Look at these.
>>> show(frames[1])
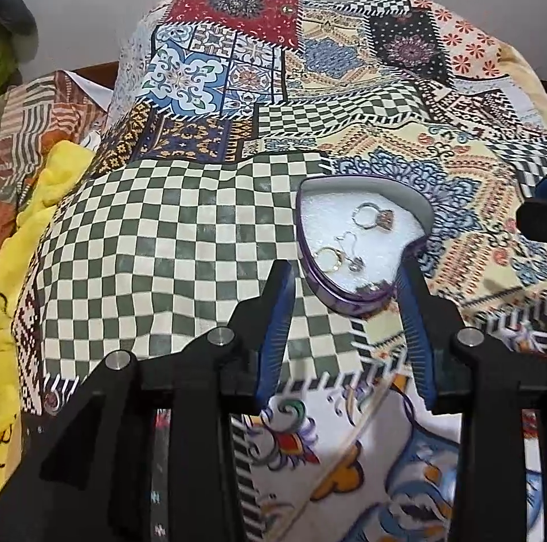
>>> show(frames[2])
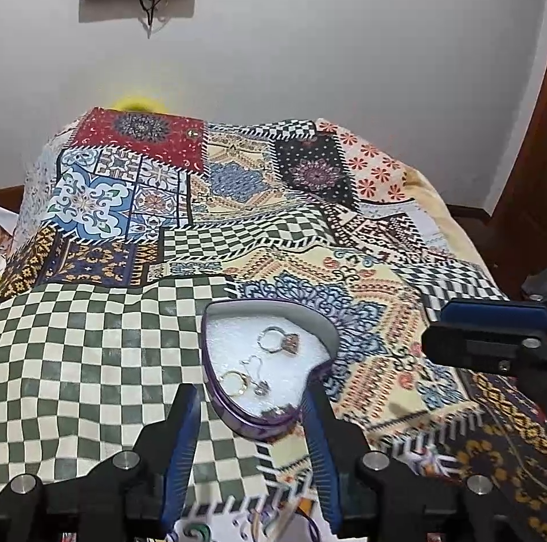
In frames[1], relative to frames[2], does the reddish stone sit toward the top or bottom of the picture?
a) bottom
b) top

b

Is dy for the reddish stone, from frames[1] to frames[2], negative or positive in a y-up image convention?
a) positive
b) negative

b

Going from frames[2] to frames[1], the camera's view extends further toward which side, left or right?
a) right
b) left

b

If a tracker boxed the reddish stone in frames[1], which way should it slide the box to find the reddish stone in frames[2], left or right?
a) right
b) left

b

